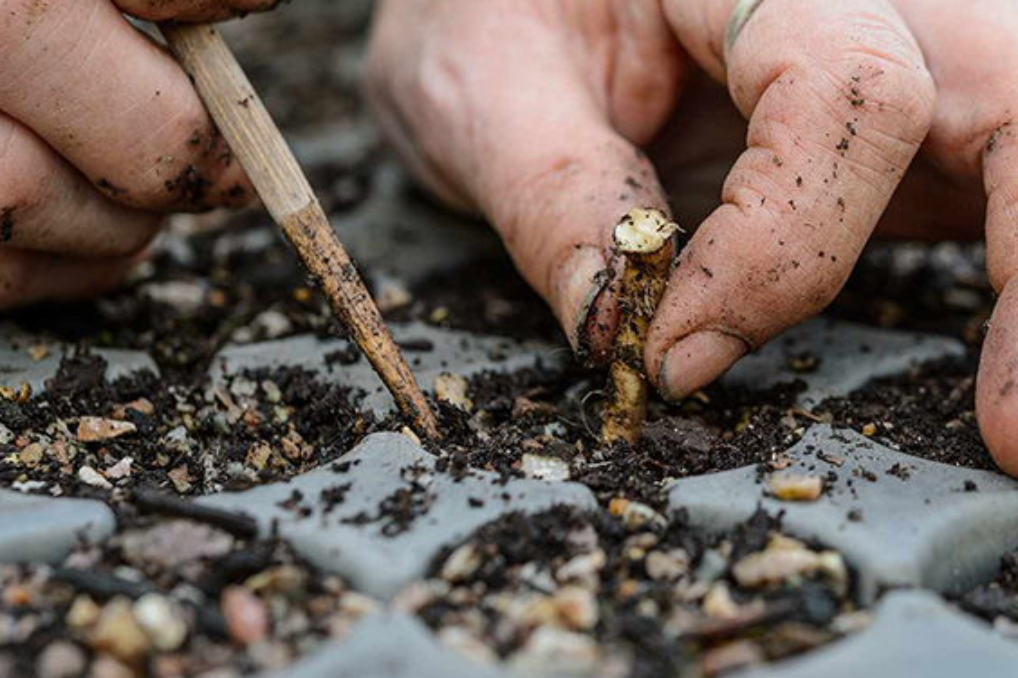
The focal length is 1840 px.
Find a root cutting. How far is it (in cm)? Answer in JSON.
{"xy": [636, 318], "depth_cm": 26.2}
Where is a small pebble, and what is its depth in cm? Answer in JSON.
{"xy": [787, 565], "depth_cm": 22.6}
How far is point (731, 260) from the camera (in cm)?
25.9
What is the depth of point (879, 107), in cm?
25.9
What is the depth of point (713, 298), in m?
0.260
